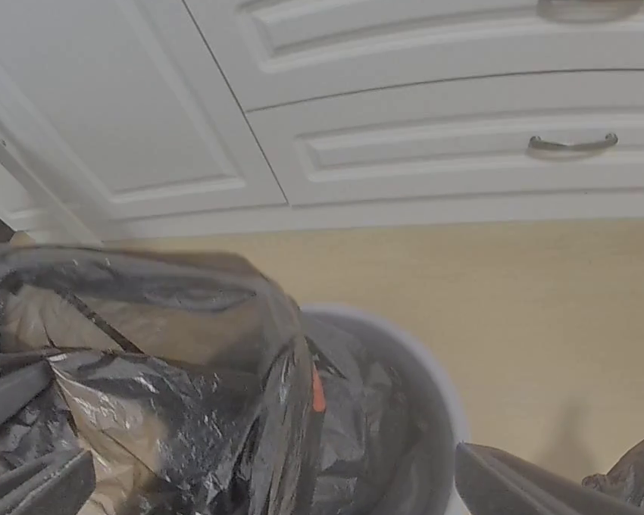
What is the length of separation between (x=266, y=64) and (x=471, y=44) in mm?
220

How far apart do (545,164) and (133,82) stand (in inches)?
21.24

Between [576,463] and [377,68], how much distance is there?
1.607 ft

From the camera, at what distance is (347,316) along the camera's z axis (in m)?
0.30

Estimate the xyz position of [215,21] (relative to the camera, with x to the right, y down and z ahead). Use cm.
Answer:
(-10.7, -25.3, 37.0)

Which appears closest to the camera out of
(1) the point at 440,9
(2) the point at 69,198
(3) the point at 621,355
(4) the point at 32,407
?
(4) the point at 32,407

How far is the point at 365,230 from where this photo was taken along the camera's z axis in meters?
0.65

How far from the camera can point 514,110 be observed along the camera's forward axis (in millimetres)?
416

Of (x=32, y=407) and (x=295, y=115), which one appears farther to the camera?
(x=295, y=115)

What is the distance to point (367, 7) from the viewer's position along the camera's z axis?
346mm

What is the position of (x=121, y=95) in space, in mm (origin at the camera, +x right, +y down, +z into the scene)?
(-267, -223, 467)

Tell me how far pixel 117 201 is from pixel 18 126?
0.750 ft

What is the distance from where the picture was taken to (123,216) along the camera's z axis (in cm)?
71.5

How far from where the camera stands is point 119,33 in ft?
1.27

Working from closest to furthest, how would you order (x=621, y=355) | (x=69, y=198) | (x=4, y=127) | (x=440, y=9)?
1. (x=440, y=9)
2. (x=621, y=355)
3. (x=4, y=127)
4. (x=69, y=198)

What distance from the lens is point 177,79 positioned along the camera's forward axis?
44.0 centimetres

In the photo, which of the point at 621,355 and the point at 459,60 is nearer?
the point at 459,60

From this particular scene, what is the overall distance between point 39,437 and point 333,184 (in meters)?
0.48

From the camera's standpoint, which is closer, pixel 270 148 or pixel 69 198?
pixel 270 148

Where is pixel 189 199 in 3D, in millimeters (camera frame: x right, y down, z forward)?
(-226, -101, 646)

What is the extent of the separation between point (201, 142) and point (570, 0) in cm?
47.0

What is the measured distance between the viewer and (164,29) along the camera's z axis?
382 millimetres

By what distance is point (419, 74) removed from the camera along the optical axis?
1.315 feet
